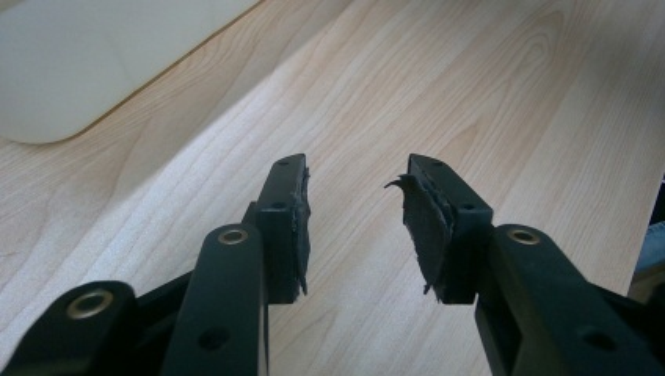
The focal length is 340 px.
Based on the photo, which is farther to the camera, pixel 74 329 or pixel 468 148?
pixel 468 148

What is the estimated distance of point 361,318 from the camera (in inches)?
6.21

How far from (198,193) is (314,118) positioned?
75mm

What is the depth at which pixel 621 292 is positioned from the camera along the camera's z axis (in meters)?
0.19

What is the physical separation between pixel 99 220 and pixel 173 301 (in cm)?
11.2

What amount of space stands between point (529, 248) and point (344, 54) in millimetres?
181

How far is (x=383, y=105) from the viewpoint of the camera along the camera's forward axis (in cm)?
20.7

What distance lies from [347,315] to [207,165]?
0.331ft

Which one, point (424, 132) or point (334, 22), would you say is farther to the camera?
point (334, 22)

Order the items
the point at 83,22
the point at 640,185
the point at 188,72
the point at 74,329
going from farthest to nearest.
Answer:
the point at 640,185, the point at 188,72, the point at 83,22, the point at 74,329

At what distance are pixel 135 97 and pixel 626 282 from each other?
289mm

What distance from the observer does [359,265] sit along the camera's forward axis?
16.7cm

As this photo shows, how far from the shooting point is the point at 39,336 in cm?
5.1

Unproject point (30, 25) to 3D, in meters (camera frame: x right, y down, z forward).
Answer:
(-0.102, -0.055, 0.115)

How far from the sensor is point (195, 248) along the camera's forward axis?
0.513 feet

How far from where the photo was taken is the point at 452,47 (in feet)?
0.78

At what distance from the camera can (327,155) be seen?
0.19m

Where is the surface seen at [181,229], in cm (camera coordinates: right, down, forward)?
(-7.1, 1.9, 15.9)

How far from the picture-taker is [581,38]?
0.27 meters

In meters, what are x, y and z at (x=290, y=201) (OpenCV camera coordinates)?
(-0.010, 0.003, 0.080)

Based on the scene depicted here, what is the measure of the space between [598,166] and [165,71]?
10.73 inches

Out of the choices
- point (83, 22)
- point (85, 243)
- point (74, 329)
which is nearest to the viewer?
point (74, 329)

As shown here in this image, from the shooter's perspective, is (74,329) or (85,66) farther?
(85,66)
